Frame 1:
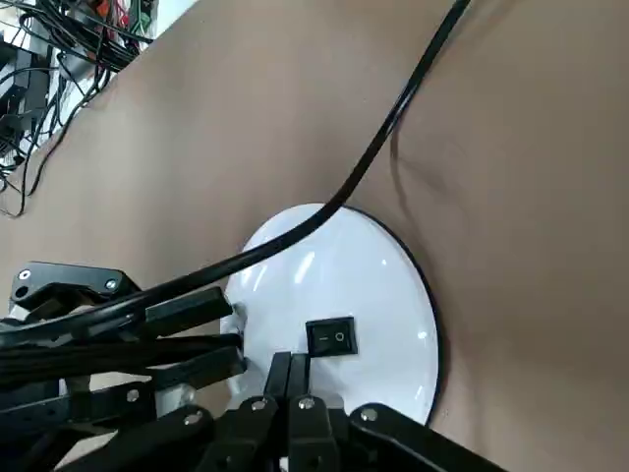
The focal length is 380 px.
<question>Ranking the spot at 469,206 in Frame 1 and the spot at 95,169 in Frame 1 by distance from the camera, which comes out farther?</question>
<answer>the spot at 95,169 in Frame 1</answer>
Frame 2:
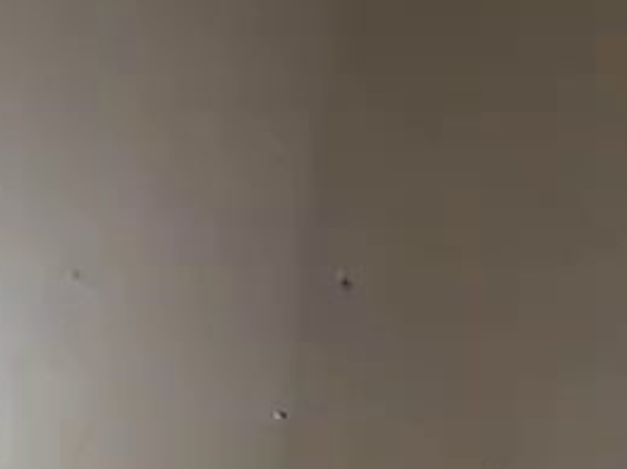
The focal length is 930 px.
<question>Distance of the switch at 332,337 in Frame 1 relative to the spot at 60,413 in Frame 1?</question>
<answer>4.6 inches</answer>
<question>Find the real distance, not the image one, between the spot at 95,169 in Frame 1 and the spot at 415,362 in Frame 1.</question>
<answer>17.7 inches</answer>
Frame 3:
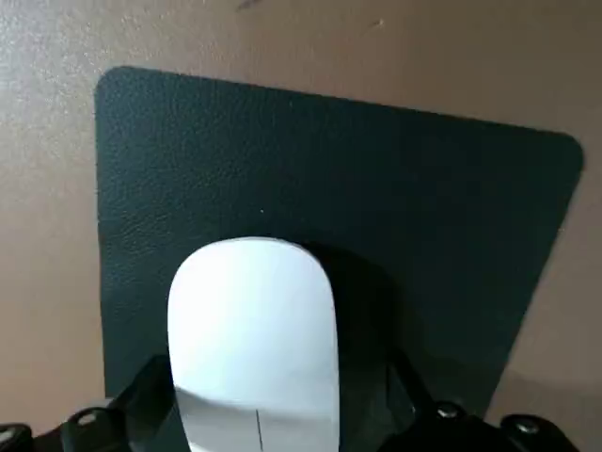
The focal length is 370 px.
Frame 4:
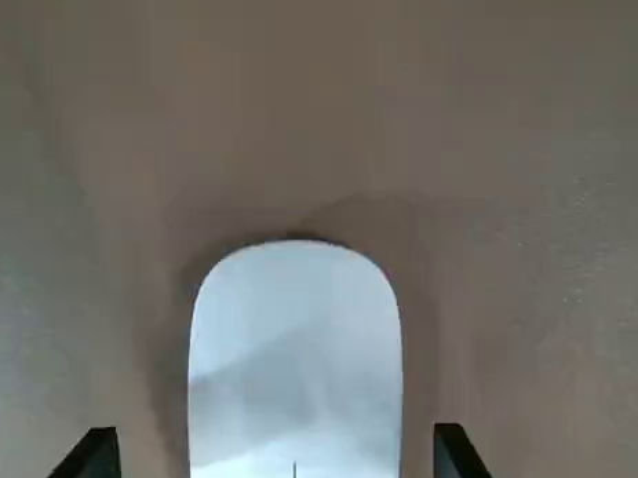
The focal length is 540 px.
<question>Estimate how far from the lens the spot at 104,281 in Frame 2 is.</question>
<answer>13.9 inches</answer>
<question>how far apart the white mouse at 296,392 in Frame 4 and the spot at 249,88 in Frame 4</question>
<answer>3.3 inches</answer>
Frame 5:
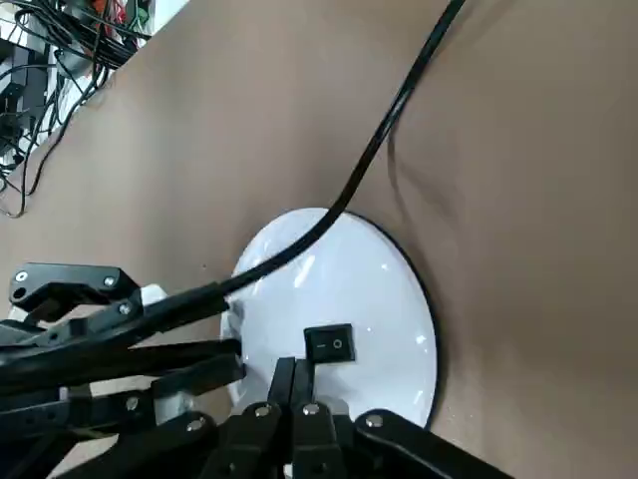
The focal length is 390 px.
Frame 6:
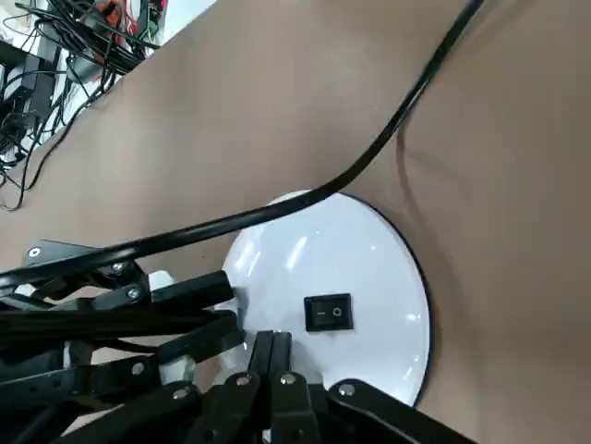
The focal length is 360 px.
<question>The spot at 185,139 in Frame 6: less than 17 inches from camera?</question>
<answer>yes</answer>
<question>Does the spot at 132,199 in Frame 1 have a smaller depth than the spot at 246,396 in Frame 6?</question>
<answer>no</answer>
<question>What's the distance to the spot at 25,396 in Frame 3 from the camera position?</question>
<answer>6.2 inches</answer>
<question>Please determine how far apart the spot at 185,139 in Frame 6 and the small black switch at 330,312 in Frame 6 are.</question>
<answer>8.5 inches</answer>
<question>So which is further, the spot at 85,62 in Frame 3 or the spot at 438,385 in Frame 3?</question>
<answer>the spot at 438,385 in Frame 3</answer>
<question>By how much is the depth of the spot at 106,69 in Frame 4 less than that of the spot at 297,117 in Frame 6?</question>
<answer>3.2 inches</answer>
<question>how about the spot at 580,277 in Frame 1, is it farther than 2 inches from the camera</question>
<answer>yes</answer>
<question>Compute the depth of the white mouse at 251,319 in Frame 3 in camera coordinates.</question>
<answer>4.5 inches</answer>
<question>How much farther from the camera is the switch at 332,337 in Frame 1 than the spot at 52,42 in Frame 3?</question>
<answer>2.5 inches</answer>
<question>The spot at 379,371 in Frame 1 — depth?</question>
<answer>6.4 inches</answer>
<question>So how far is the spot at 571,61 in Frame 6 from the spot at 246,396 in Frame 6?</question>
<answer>6.5 inches</answer>
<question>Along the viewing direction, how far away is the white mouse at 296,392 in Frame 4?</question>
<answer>5.5 inches</answer>
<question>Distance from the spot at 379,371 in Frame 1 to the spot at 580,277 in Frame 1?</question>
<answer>3.3 inches</answer>
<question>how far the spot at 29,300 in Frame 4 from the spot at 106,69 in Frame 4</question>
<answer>2.8 inches</answer>
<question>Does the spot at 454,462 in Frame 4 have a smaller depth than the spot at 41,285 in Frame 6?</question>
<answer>yes</answer>
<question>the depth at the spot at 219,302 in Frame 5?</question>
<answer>7.6 inches</answer>
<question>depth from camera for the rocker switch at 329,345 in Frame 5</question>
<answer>7.0 inches</answer>
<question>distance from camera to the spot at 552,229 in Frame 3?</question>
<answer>5.0 inches</answer>
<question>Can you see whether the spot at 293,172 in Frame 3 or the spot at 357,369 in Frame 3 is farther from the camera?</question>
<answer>the spot at 357,369 in Frame 3</answer>
